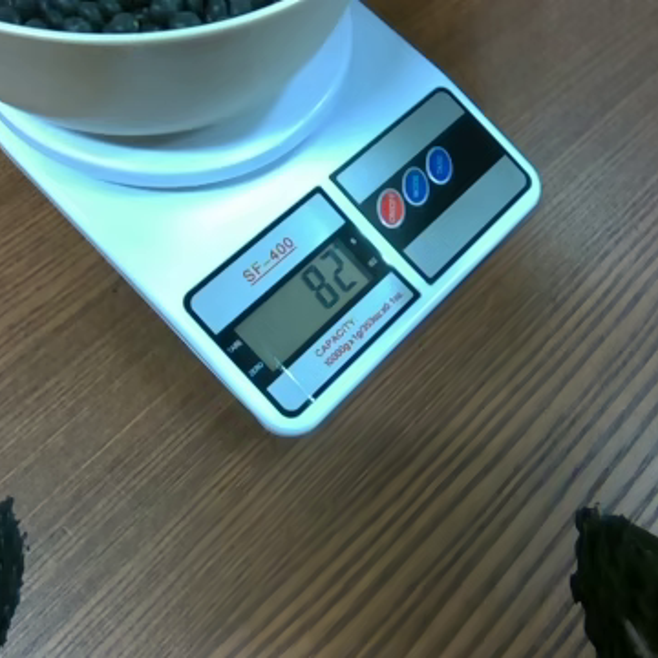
**Is the fingertip distance to the bowl at pixel (x=147, y=83) shorter than 0.055m?**
No

**What's the planar correction from the current tool axis to the scale at pixel (x=456, y=174)? (Unit: m)**
Right by 0.058m, up by 0.024m

**how much further does the gripper need to advance to be level with the scale at pixel (x=456, y=174)
(Unit: m)**
About 0.167m

